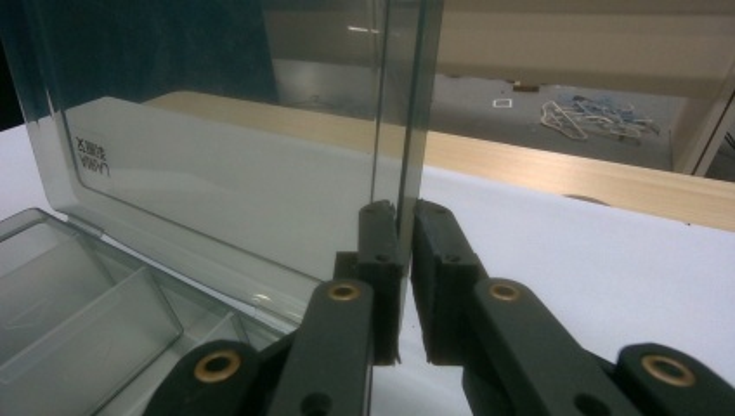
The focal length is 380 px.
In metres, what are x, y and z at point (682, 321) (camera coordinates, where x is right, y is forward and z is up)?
(0.130, 0.154, -0.047)

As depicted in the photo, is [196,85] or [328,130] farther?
[196,85]

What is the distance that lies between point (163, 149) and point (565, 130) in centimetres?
191.5

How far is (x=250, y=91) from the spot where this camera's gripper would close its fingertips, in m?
0.063

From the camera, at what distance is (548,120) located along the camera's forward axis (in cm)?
184.0

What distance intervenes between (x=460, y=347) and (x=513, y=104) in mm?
2200

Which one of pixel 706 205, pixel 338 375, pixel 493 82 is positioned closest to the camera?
pixel 338 375

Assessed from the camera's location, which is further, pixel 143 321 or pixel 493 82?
pixel 493 82

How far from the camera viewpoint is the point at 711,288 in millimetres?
166

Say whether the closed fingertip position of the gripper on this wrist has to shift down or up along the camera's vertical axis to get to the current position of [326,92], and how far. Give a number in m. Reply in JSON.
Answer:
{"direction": "up", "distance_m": 0.037}

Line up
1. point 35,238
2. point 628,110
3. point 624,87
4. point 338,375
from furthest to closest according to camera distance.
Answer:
point 628,110 > point 624,87 > point 35,238 > point 338,375

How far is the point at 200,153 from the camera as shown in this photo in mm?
141

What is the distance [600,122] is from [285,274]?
2039 millimetres

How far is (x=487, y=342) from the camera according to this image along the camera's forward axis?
0.199 ft

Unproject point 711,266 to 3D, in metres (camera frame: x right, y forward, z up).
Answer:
(0.162, 0.176, -0.027)

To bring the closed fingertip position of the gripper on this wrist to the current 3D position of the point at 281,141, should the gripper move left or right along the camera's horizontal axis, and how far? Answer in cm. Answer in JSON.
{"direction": "left", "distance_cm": 3.5}

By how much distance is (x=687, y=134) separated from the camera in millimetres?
1360

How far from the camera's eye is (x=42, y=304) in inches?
6.26

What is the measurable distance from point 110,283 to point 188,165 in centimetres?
8.3

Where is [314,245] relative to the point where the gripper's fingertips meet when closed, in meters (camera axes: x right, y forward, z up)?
(-0.026, 0.014, -0.006)

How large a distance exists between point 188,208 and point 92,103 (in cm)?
7.1

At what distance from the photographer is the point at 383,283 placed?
0.244ft

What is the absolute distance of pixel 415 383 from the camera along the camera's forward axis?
143 mm

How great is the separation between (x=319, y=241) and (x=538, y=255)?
0.403 feet

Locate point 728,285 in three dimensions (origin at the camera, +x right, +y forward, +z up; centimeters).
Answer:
(16.1, 16.7, -3.4)

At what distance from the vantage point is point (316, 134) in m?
0.109

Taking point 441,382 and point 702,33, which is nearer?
point 441,382
